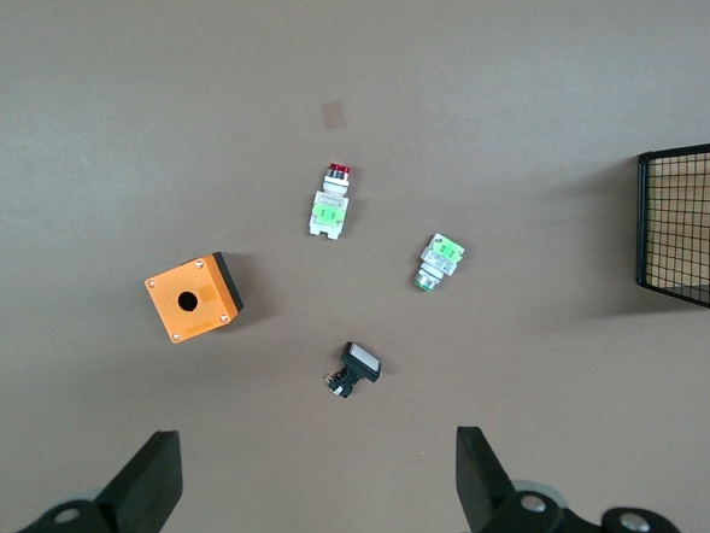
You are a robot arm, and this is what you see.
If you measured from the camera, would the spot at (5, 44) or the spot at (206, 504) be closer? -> spot at (5, 44)
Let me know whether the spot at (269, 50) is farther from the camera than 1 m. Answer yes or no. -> No
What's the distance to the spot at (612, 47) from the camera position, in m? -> 0.523
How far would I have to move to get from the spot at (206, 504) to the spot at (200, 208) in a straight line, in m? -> 0.391
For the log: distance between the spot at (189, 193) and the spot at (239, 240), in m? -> 0.080
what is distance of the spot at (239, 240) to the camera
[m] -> 0.558
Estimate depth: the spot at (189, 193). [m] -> 0.549
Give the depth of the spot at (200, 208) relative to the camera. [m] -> 0.552
